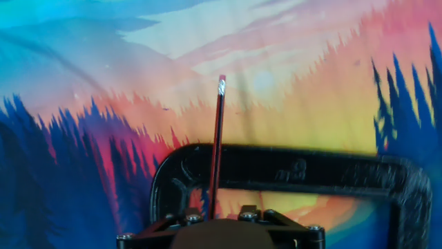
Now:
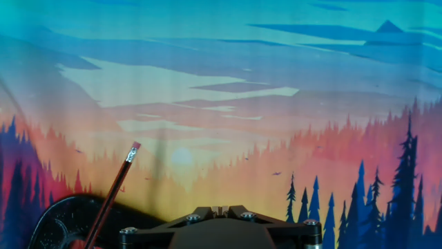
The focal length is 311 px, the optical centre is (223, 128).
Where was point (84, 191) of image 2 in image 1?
[183, 144]
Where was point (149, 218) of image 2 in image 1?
[253, 148]
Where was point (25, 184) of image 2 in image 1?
[124, 159]
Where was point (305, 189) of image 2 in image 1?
[387, 69]
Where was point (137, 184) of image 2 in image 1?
[230, 121]
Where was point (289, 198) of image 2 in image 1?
[375, 82]
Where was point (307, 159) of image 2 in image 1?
[380, 39]
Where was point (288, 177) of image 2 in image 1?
[368, 63]
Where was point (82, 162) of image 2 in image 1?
[172, 119]
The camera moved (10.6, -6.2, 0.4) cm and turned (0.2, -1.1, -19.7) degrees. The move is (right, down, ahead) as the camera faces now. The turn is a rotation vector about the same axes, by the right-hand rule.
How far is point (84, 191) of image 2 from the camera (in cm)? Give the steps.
In image 1: (183, 144)
Lens distortion: small
Without the rotation = (183, 144) rotated by (-0.2, 1.1, 19.7) degrees = (186, 132)
Parallax in x = 186 - 84 = 102 px
Pixels from centre = 186 - 223 = -37 px
Depth = (focal length × move right - pixels from centre × move ahead) / parallax = (311 × 10.6 - (-37) × 0.4) / 102 = (3296.6 - (-14.8)) / 102 = 3311.4 / 102 = 32.5 cm
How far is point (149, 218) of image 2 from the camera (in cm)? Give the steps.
In image 1: (253, 148)
Lens distortion: small
Without the rotation = (253, 148) rotated by (-0.2, 1.1, 19.7) degrees = (250, 159)
Parallax in x = 250 - 149 = 101 px
Pixels from centre = 250 - 223 = 27 px
Depth = (focal length × move right - pixels from centre × move ahead) / parallax = (311 × 10.6 - 27 × 0.4) / 101 = (3296.6 - 10.8) / 101 = 3285.8 / 101 = 32.5 cm
